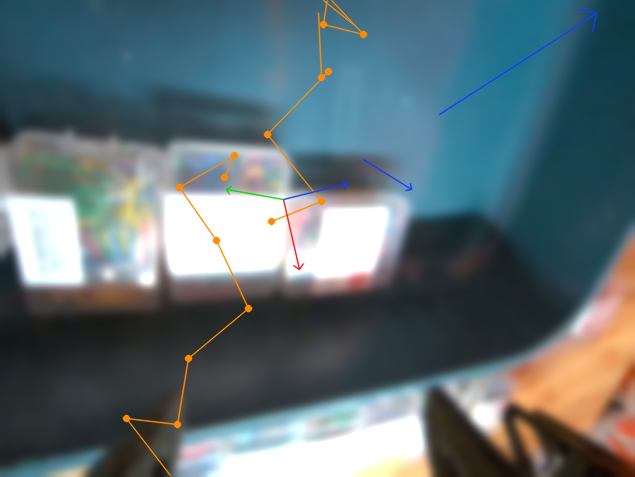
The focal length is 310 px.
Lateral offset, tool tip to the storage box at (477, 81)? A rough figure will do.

0.10 metres right.

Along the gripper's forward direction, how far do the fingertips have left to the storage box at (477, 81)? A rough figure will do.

Approximately 0.13 metres.

